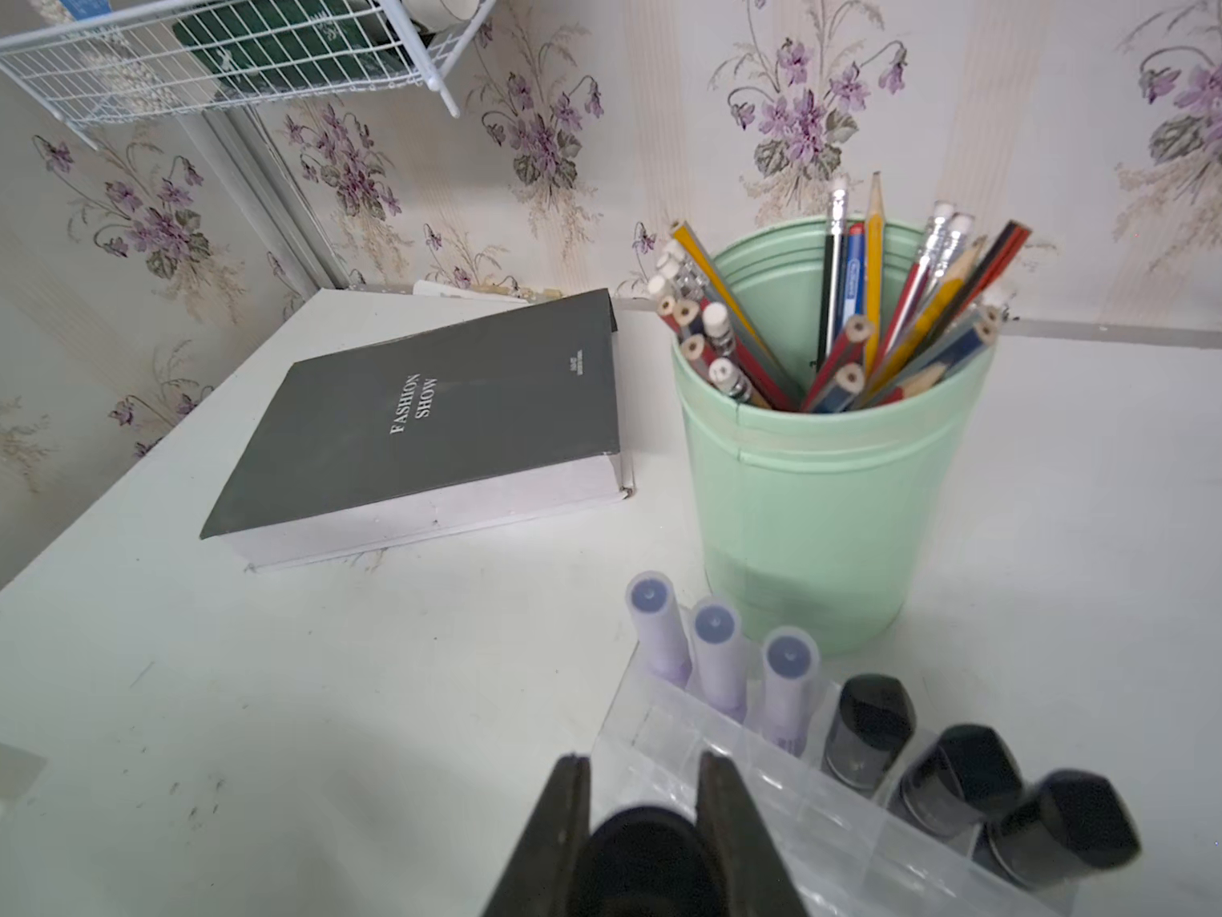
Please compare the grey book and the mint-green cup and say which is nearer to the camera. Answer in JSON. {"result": "mint-green cup"}
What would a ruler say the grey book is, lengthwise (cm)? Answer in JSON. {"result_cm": 26.5}
